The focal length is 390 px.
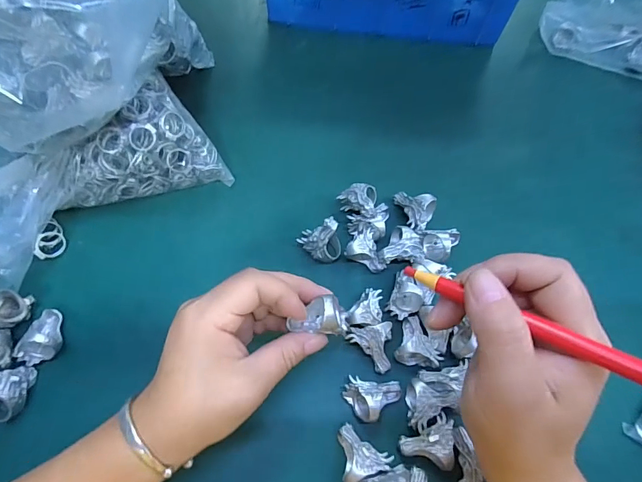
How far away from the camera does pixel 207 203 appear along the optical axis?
359 millimetres

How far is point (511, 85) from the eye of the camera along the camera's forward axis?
0.445 meters

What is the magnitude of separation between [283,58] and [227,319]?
33.8 cm

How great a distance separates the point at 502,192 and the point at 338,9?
27.1 cm

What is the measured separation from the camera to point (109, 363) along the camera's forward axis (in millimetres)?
309

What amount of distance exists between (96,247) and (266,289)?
7.91 inches

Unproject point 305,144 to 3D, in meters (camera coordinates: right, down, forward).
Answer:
(-0.016, -0.097, 0.390)

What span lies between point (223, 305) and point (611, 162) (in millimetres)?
398

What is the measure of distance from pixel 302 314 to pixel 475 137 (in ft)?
0.958

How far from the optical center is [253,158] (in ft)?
1.248

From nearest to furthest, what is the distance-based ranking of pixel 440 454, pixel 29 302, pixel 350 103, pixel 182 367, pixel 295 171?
1. pixel 182 367
2. pixel 440 454
3. pixel 29 302
4. pixel 295 171
5. pixel 350 103

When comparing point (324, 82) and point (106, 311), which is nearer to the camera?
point (106, 311)

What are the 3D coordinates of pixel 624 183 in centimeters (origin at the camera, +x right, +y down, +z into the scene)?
(28.9, -5.5, 37.2)

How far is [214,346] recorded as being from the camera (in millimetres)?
207

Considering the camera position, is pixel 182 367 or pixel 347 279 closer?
pixel 182 367

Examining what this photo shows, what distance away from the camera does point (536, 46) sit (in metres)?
0.470

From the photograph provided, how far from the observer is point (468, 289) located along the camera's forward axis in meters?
0.177

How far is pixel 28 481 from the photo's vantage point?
0.675 ft

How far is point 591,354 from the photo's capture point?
160mm

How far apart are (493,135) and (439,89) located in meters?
0.081

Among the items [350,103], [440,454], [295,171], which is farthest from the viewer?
[350,103]

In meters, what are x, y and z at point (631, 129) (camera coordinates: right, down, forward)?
(0.325, -0.116, 0.407)

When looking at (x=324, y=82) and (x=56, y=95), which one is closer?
(x=56, y=95)
